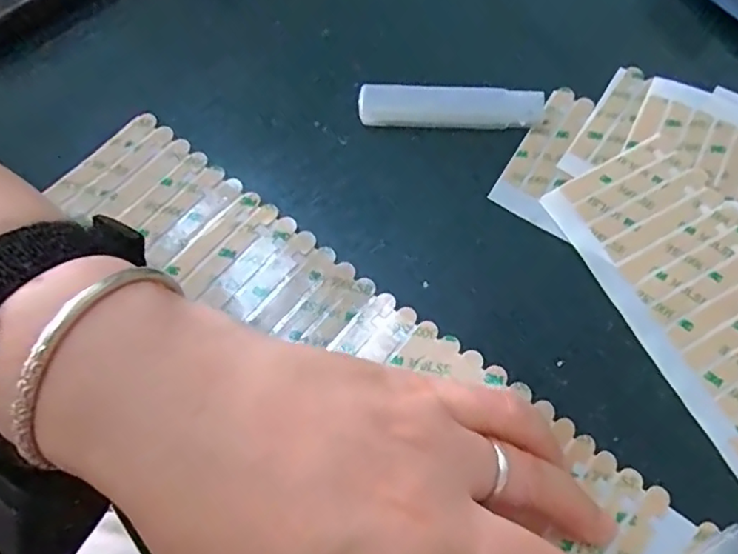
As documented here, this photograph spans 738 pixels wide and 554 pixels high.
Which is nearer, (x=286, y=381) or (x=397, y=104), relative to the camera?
(x=286, y=381)

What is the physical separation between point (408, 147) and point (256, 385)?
0.146 metres

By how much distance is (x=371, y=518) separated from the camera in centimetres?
14.5

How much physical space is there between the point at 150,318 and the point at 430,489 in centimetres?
9.1

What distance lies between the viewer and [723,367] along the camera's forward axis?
223mm

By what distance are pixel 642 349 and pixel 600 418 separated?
3.5 cm

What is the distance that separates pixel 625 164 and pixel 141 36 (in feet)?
0.911

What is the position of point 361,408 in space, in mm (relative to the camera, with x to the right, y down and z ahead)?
(-2, 38, 162)

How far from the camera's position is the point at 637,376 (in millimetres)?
223

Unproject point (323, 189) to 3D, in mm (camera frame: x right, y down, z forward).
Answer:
(-20, -39, 254)

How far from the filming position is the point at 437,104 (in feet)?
0.851

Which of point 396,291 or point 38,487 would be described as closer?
point 38,487

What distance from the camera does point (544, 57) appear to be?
0.340 meters

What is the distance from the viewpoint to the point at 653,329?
0.748 feet

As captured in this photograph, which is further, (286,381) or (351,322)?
(351,322)

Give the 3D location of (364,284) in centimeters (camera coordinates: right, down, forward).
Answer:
(-0.2, 0.3, 23.7)

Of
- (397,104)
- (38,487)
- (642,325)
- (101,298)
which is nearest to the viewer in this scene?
(101,298)

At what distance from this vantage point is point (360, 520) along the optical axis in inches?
5.69

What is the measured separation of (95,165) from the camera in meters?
0.256

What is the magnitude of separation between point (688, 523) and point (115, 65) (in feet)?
1.212

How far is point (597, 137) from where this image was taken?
261 millimetres

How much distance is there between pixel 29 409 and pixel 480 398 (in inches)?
4.95

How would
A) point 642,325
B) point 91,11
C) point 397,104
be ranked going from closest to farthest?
point 642,325 → point 397,104 → point 91,11
